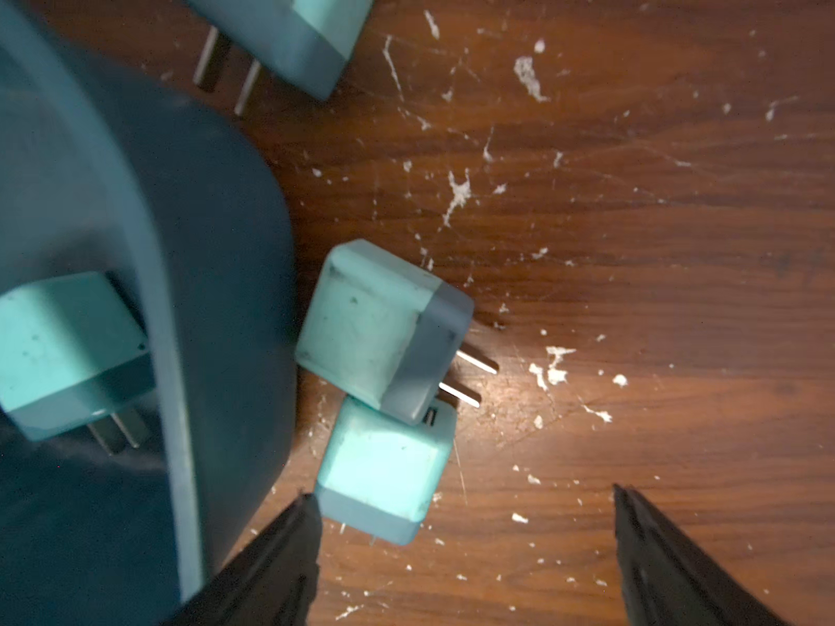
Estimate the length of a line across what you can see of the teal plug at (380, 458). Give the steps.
Actual size ≈ 3.9 cm
Edge pixels: (329, 440), (439, 479)
Size in the image = √((439 - 329)² + (479 - 440)²) = 117 px
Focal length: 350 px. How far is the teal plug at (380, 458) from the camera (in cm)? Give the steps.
Distance from the camera = focal length × actual size / size in the image = 350 × 3.9 / 117 = 11.7 cm
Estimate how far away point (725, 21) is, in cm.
9.9
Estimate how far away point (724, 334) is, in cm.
12.5
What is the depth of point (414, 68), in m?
0.11
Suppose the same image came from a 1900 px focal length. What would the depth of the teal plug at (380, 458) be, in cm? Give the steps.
Distance from the camera = focal length × actual size / size in the image = 1900 × 3.9 / 117 = 63.3 cm
